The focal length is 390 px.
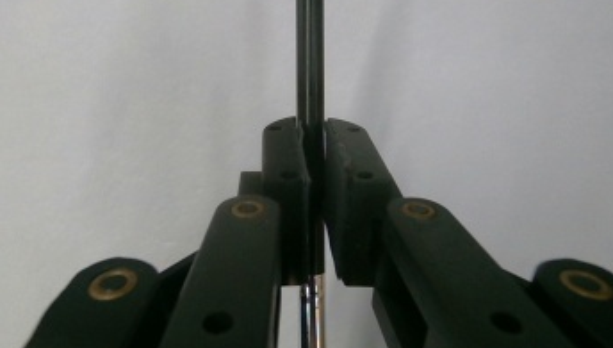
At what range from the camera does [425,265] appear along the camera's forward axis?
0.214 ft

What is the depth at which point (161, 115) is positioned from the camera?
0.19m

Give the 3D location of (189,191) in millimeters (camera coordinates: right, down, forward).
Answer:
(-55, 9, 181)

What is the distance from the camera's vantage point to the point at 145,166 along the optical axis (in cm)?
18.6

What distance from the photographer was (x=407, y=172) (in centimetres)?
16.7

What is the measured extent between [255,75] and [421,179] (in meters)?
0.09

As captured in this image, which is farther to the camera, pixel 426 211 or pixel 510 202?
pixel 510 202

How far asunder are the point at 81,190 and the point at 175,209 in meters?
0.05

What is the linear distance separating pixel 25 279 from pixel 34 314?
19 mm

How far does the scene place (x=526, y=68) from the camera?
0.542 feet

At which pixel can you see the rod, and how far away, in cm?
(309,47), 10.4 cm

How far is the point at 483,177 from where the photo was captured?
16.3 centimetres

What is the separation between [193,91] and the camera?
0.611ft

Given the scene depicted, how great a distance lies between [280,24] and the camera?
183mm

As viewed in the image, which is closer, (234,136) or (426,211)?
(426,211)

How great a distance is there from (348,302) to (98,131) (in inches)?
5.82

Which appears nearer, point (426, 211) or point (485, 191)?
point (426, 211)

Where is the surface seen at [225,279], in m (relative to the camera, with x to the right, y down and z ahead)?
(-0.013, 0.017, 0.061)
